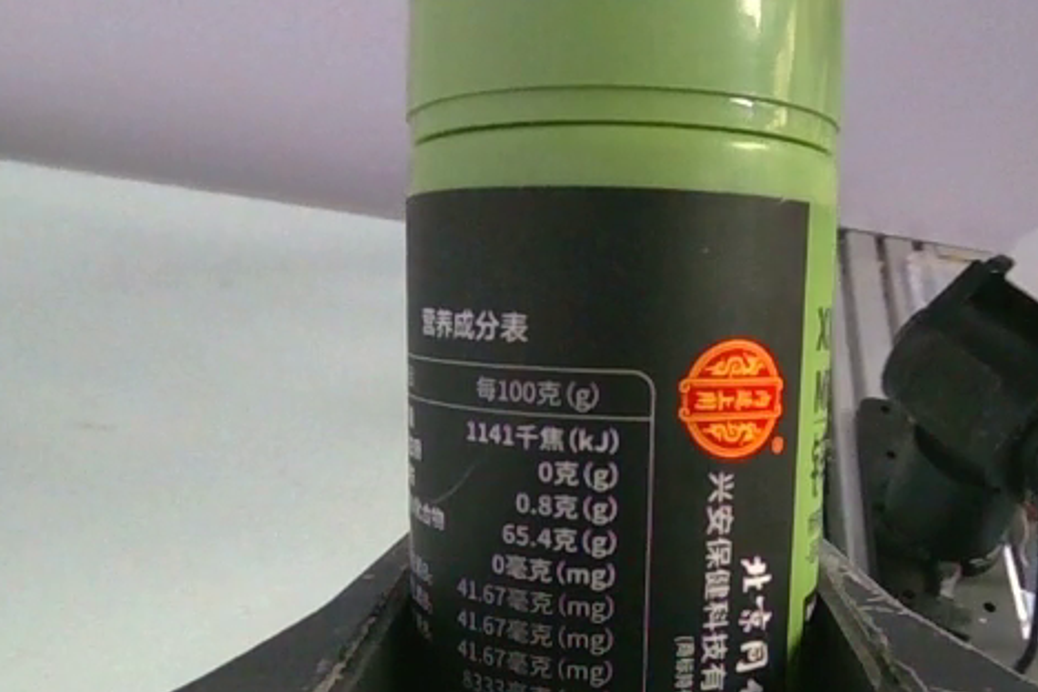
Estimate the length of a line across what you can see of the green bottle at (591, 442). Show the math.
True size ≈ 4.6 cm
Edges: (409, 442), (823, 442)
Size in pixels = 823 - 409 = 414 px
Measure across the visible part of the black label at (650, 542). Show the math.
True size ≈ 4.2 cm
Edges: (413, 542), (799, 542)
Size in pixels = 799 - 413 = 386 px
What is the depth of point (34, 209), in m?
0.641
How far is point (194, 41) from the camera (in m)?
0.684
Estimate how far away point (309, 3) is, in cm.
65.9
